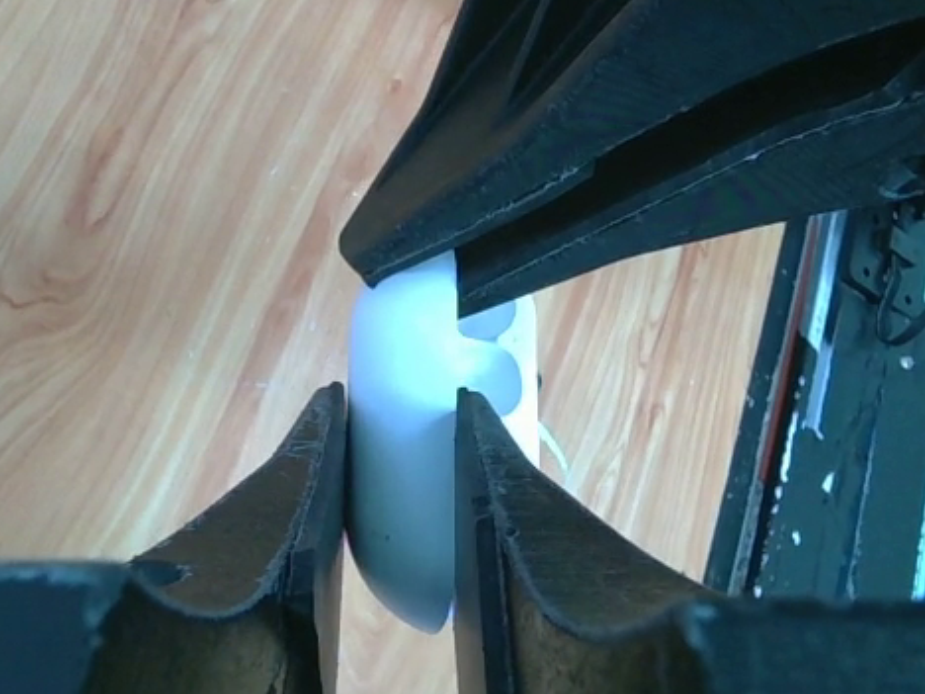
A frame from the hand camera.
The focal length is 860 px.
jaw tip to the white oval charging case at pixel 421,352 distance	20 millimeters
